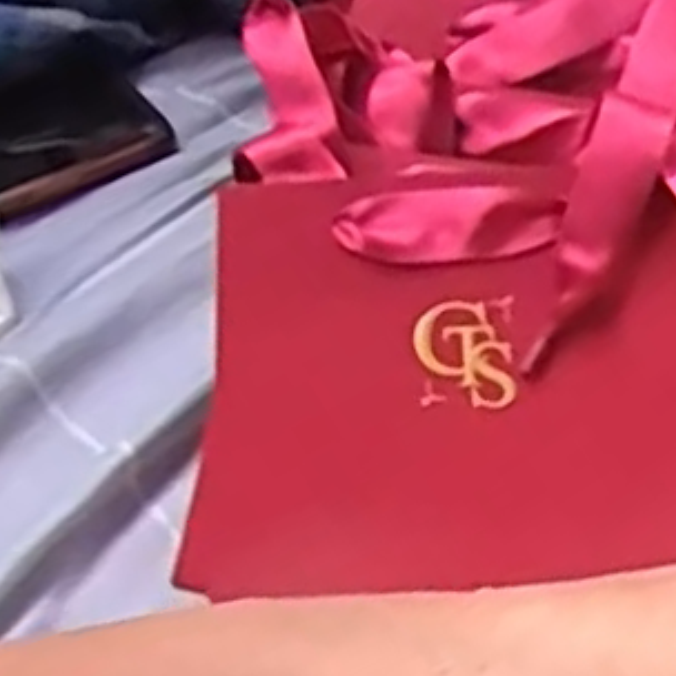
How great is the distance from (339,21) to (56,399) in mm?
152

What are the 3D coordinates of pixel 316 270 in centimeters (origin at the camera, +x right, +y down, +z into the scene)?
(-0.6, -1.9, 38.0)

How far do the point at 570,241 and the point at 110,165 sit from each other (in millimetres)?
222

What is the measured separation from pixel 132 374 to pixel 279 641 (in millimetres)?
266

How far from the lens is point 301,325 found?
38.1 centimetres

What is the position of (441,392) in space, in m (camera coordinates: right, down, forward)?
(0.029, 0.015, 0.371)

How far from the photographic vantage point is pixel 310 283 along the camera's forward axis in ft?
1.25

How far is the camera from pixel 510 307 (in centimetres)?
36.9

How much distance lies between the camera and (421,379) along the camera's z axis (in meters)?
0.37

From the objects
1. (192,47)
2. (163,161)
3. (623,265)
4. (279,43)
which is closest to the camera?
(623,265)

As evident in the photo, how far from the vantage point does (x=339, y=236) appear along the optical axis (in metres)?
0.38

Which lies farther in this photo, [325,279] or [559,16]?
[559,16]

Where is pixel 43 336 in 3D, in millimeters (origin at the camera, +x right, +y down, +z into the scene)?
(-99, 0, 449)

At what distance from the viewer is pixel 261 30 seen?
0.42 meters

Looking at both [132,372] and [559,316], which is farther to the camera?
[132,372]

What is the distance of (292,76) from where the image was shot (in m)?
0.41

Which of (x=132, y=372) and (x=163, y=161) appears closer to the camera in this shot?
(x=132, y=372)

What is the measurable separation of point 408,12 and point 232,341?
0.466 feet

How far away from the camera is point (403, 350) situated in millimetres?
372

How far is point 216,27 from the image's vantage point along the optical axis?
0.58 meters

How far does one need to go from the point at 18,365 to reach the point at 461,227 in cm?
15.8

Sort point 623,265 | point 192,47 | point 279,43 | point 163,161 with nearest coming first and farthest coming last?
point 623,265 < point 279,43 < point 163,161 < point 192,47
